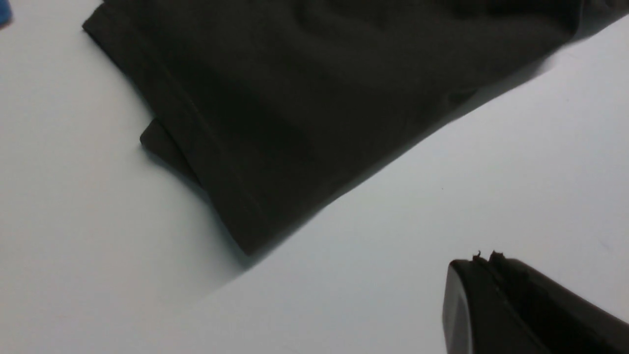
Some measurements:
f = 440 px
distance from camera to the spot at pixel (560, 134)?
About 318 mm.
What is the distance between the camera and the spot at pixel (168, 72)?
It's 315 mm away.
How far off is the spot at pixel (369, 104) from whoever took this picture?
315 mm.
